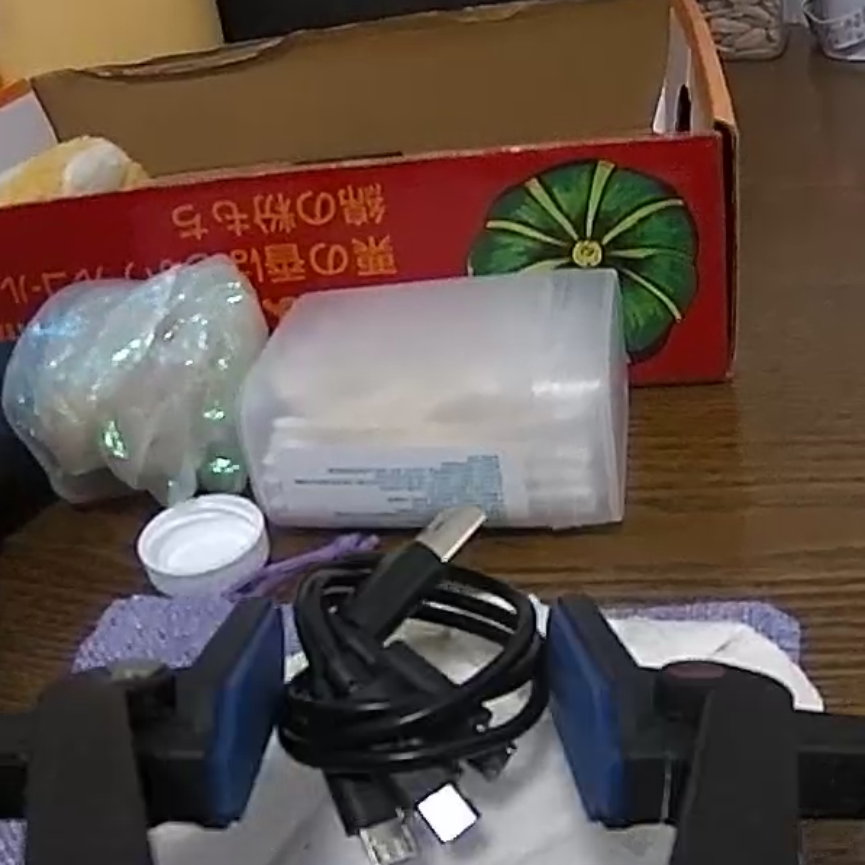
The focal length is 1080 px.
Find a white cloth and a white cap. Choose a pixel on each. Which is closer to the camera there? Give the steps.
White cloth: at (538, 855), depth ≈ 13.7 cm
White cap: at (199, 548), depth ≈ 23.9 cm
Comparison: 13.7 < 23.9
Closer: white cloth
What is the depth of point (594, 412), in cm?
21.9
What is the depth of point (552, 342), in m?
0.234
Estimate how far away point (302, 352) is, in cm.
25.2
